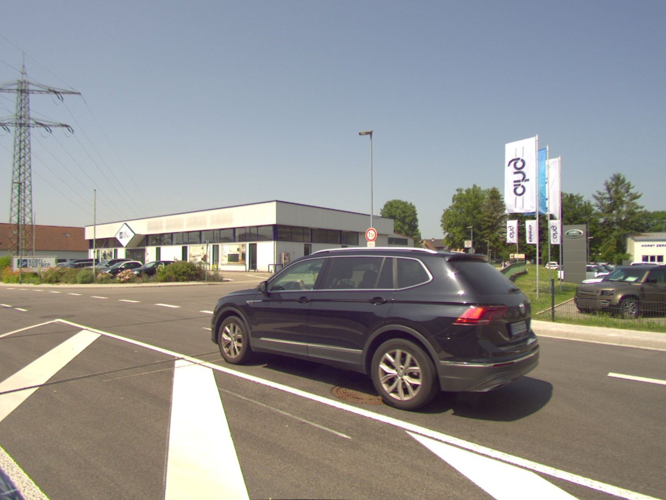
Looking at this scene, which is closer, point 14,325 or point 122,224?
point 14,325

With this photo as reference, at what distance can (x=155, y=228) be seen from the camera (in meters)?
50.7

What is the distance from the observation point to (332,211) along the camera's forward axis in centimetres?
4469

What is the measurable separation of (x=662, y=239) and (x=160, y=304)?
8374cm

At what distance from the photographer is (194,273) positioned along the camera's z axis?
28.9 meters

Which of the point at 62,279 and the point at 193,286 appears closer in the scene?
the point at 193,286

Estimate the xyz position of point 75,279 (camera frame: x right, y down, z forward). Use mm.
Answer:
(-18348, 2018, 28344)

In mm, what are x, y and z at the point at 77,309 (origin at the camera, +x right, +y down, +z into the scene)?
(-7583, 1716, 11806)

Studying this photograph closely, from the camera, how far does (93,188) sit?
28516 millimetres

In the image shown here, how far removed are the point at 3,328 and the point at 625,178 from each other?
3726 inches

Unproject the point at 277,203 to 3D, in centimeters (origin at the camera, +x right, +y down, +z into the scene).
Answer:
(-518, -416, 3801)

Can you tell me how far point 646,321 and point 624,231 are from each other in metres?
89.7

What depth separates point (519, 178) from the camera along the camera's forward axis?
21.7 metres

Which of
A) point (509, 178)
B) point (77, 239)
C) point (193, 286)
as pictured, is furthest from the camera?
point (77, 239)

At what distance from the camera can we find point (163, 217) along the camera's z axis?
4961cm

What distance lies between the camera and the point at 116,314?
11.0 metres

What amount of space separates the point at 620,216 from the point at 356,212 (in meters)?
56.0

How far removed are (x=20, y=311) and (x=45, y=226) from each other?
79.3m

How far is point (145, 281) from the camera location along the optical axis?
2754 cm

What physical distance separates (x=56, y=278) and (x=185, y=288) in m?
13.7

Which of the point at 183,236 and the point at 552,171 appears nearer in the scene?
the point at 552,171

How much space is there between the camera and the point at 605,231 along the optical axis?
8198 centimetres

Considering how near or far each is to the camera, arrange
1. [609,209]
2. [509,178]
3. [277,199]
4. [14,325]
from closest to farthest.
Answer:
1. [14,325]
2. [509,178]
3. [277,199]
4. [609,209]
